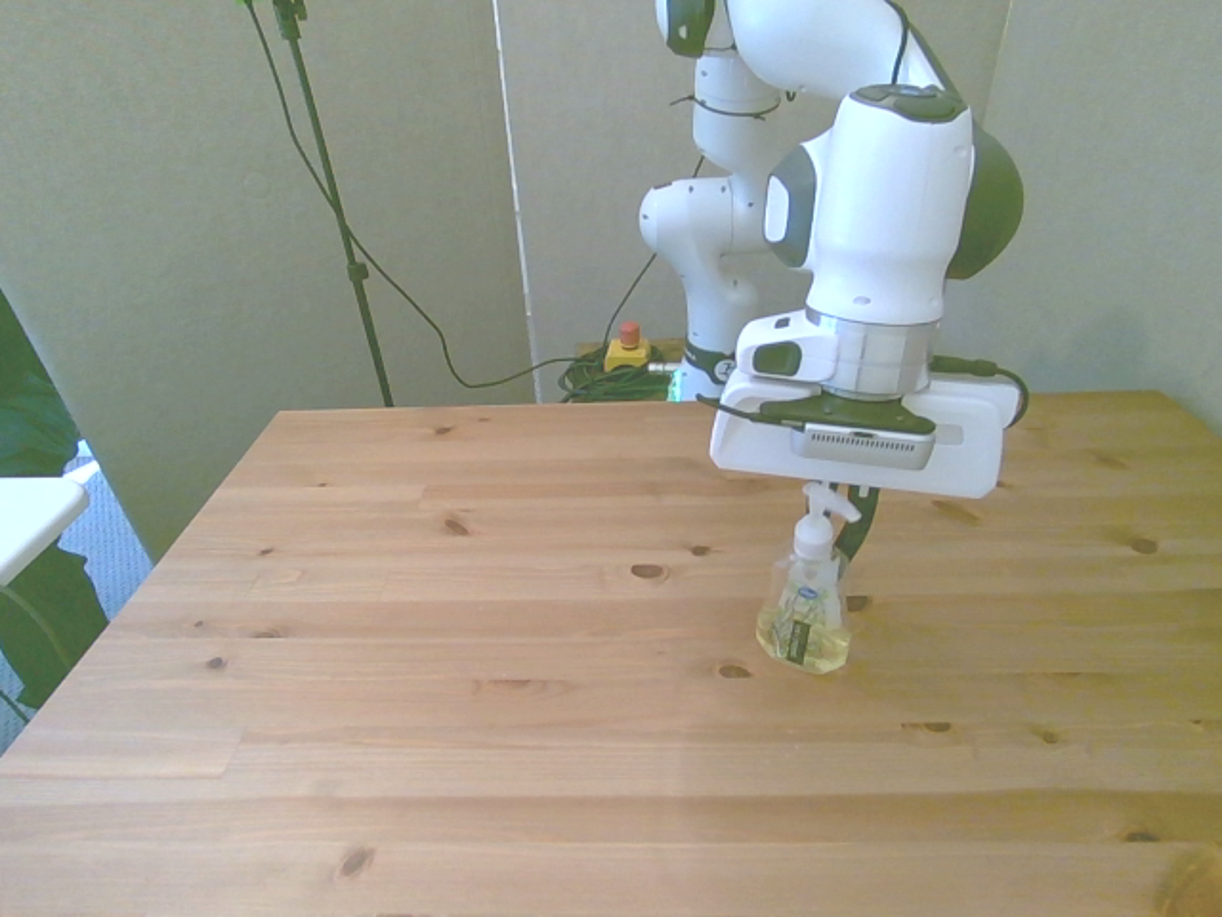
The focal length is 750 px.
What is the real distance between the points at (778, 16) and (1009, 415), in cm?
37.4
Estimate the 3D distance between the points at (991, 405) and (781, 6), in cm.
37.0
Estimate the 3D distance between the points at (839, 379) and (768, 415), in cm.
6.4
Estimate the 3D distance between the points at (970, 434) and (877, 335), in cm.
10.4
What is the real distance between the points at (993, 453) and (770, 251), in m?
0.207
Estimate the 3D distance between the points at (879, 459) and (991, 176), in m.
0.206
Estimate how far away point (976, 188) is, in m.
0.510
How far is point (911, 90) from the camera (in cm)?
44.4
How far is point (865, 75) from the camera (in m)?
0.618
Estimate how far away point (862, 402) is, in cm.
49.4
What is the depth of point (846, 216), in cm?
44.4
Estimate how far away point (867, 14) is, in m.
0.597
